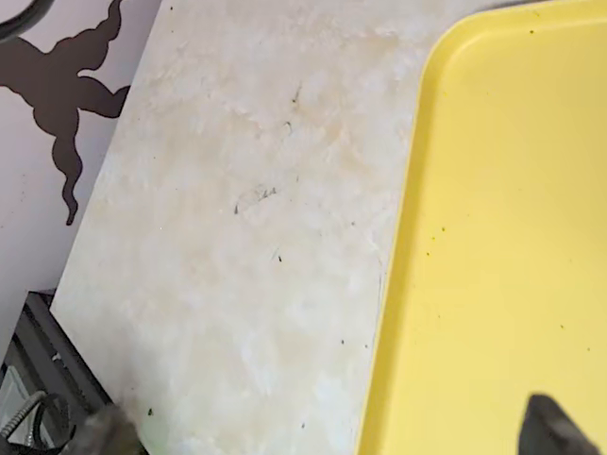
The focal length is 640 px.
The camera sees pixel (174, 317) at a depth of 0.510 m.
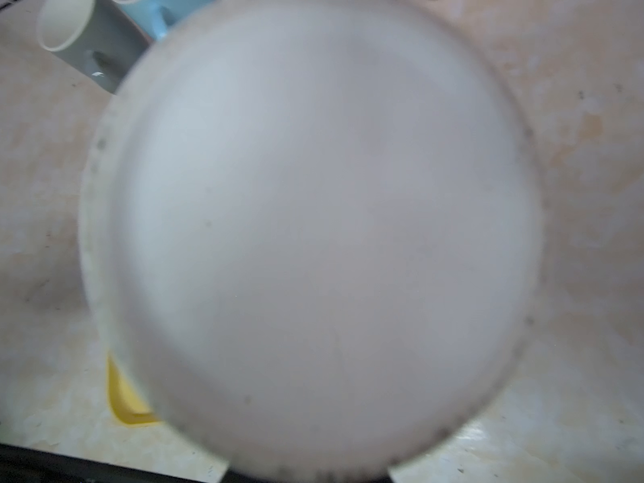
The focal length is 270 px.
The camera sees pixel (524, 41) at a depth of 0.237 m.
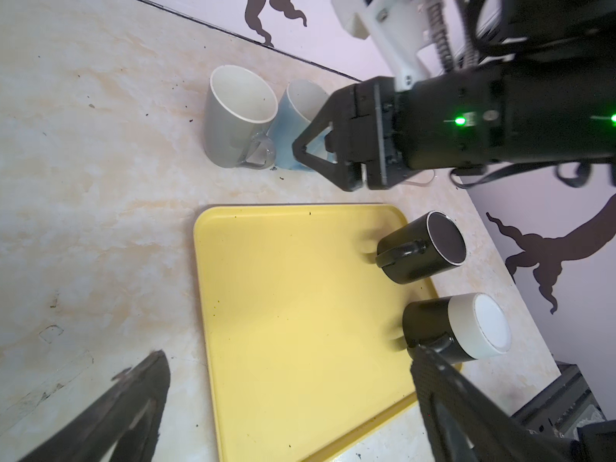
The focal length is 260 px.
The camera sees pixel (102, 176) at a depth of 0.264 m.
